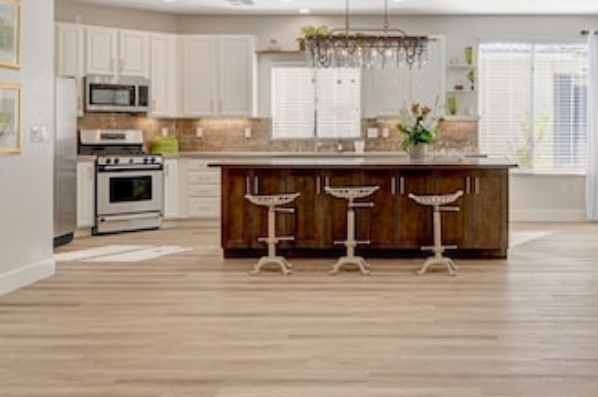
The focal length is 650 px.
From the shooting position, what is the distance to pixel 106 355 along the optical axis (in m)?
3.99

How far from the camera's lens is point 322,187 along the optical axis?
6487mm

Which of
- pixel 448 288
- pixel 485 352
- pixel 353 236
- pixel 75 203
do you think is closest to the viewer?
pixel 485 352

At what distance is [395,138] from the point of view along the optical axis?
880cm

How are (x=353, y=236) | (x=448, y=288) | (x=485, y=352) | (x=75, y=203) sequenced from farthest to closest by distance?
(x=75, y=203) → (x=353, y=236) → (x=448, y=288) → (x=485, y=352)

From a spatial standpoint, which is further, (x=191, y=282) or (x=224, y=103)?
(x=224, y=103)

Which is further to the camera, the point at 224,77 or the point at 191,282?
the point at 224,77

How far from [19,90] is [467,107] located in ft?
18.3

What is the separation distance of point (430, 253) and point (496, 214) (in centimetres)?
77

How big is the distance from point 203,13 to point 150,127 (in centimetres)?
173

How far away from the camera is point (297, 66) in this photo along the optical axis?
8.93 m

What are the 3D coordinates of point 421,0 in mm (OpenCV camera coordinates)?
(1509, -2449, 7707)

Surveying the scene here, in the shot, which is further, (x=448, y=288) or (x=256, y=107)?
(x=256, y=107)

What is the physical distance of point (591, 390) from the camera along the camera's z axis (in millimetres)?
3073

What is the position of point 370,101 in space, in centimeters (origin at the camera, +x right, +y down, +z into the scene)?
(98, -133, 878)

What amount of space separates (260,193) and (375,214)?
1172mm

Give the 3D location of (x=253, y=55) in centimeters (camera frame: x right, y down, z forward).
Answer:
(-61, -195, 887)

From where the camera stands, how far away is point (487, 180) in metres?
6.17

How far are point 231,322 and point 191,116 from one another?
5.12 m

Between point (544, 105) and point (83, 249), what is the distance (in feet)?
20.1

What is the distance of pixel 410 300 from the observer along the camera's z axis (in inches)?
191

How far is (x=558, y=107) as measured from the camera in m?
8.66

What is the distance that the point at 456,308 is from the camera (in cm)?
460
